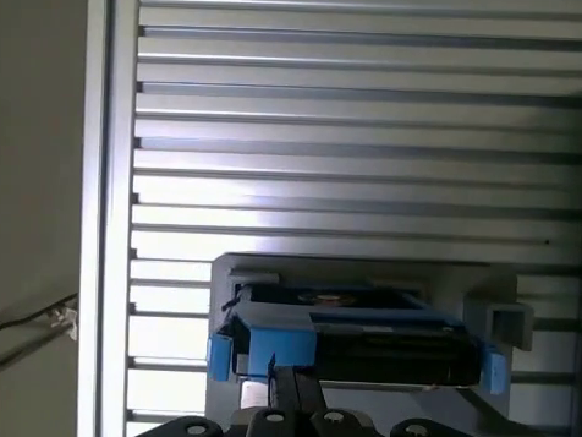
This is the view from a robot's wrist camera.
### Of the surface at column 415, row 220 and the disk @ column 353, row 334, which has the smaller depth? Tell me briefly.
Going with the disk @ column 353, row 334.

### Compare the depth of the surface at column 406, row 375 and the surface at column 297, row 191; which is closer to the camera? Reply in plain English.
The surface at column 406, row 375, by the look of it.

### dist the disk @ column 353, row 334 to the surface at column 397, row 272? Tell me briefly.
roughly 0.161 meters

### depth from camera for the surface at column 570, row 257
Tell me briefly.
Around 0.357 meters.

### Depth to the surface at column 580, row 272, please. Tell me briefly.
About 0.358 meters from the camera.

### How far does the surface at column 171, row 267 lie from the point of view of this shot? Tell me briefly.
About 0.340 meters from the camera.

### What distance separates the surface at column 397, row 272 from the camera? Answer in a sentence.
The camera is 0.348 meters from the surface at column 397, row 272.

